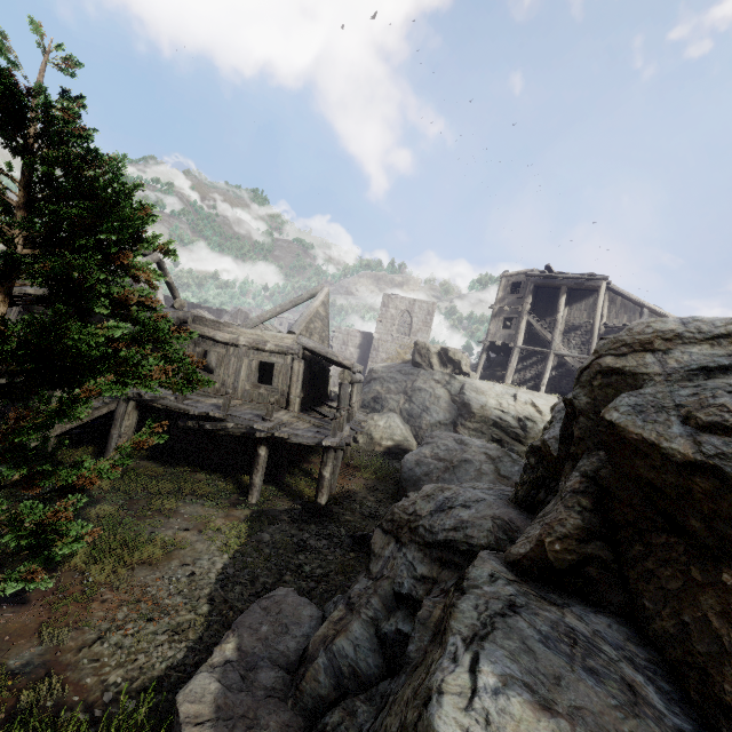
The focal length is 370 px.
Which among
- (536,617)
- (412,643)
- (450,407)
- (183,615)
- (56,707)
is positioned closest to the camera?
(536,617)

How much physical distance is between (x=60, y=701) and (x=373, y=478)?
12.3m

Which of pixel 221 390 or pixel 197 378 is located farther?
pixel 221 390

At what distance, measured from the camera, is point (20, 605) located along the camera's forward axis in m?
6.23

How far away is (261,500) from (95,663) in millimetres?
6615

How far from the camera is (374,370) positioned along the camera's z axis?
1123 inches

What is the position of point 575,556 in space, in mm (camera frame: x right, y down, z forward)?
(2131, 1934, 3717)

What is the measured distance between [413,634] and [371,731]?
3.57 feet

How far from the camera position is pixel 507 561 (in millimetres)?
4062

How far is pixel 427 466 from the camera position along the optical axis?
14.5 metres

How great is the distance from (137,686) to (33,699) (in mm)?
1199

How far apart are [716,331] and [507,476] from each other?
9.13 meters

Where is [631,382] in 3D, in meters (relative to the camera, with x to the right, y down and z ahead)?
(2.96, 0.18, 4.07)

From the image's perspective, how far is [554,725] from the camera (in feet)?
7.77

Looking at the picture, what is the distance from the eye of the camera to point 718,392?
3.21m

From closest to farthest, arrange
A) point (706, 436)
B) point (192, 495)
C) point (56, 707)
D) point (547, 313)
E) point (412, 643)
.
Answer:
point (706, 436), point (412, 643), point (56, 707), point (192, 495), point (547, 313)

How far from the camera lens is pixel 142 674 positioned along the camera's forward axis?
213 inches

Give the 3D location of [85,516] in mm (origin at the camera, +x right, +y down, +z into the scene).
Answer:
(-7144, 3827, 9312)

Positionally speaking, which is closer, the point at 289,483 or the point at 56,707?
the point at 56,707

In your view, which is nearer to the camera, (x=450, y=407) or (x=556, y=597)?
(x=556, y=597)

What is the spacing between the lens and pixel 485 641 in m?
2.96

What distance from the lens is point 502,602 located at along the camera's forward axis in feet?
11.0

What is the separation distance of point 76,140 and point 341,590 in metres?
9.06
